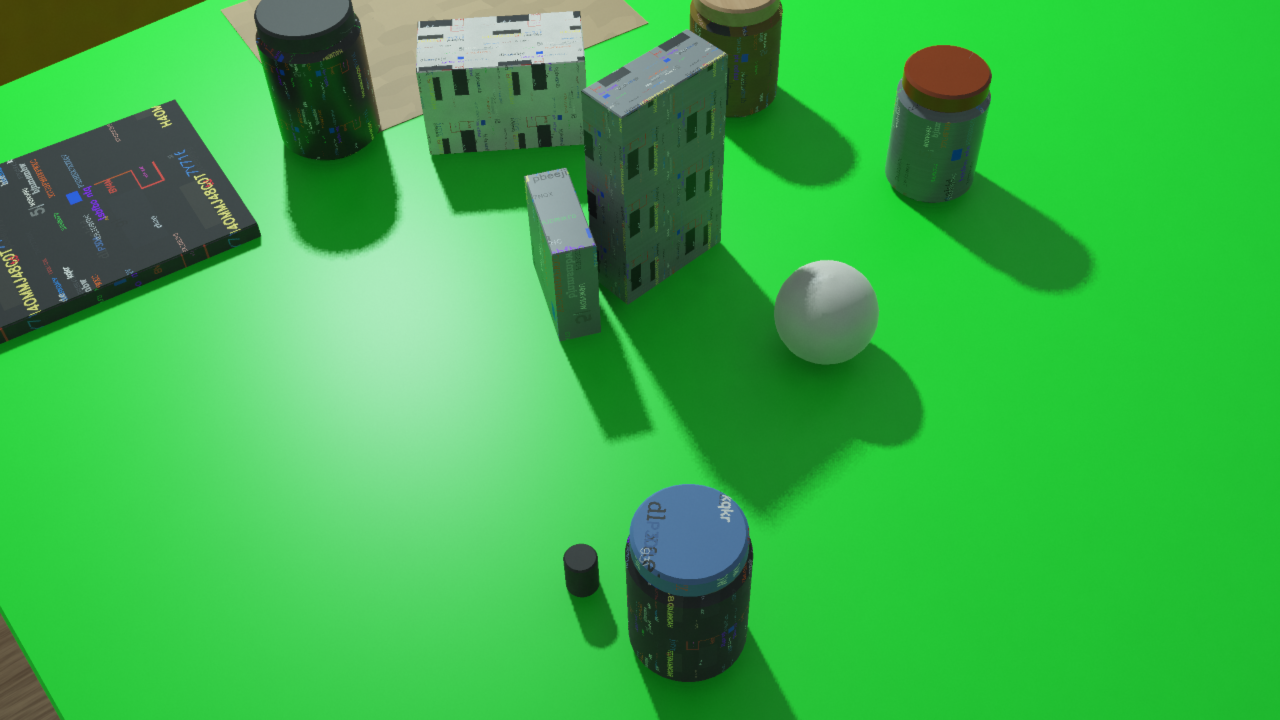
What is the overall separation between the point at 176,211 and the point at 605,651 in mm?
466

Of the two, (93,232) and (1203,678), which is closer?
(1203,678)

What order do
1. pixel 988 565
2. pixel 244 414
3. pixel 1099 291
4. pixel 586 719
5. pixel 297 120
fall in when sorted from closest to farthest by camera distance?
1. pixel 586 719
2. pixel 988 565
3. pixel 244 414
4. pixel 1099 291
5. pixel 297 120

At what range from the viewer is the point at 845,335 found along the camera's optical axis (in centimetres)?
87.1

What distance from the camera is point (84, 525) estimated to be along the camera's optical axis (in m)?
0.84

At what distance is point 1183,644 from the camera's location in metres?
0.78

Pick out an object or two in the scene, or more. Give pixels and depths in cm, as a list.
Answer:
- cylinder (581, 570): 78.3 cm
- jar (688, 582): 69.1 cm

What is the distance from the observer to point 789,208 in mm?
1011

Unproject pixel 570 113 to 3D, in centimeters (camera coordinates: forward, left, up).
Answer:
(103.4, 5.1, 18.2)

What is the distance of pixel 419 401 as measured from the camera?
90.0 cm

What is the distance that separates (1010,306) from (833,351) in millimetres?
149

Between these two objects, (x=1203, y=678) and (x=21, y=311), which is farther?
(x=21, y=311)

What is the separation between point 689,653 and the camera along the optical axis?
0.74 m

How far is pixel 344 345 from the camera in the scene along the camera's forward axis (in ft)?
3.06

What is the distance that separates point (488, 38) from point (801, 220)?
262mm

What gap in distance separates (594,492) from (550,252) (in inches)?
5.95

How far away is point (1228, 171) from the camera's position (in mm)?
1029

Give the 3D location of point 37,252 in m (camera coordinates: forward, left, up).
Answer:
(0.976, 0.419, 0.075)
